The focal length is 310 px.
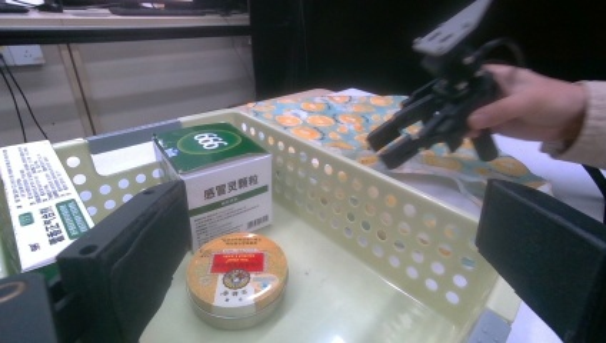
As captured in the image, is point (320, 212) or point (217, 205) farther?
point (320, 212)

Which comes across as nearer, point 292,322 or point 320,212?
point 292,322

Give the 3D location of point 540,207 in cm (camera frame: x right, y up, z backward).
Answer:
(5.5, -0.9, -7.0)

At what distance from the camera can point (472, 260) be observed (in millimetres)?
191

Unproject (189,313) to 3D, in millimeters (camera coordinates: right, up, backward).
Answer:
(-76, -97, -210)

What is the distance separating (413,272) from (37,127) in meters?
1.539

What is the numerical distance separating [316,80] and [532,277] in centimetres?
138.6

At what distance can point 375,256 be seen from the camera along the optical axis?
9.67 inches

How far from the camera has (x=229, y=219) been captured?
25.8cm

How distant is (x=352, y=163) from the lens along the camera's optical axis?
0.787ft

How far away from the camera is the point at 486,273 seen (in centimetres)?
18.6

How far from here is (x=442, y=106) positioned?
327 millimetres

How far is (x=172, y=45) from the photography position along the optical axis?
4.885 ft

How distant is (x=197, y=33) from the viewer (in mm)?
1190

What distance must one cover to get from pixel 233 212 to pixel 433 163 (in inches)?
11.29

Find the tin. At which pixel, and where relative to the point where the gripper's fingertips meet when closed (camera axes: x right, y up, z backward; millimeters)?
(236, 277), offset (-55, -66, -98)

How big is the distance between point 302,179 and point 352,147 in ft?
0.600

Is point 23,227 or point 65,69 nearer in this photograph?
point 23,227
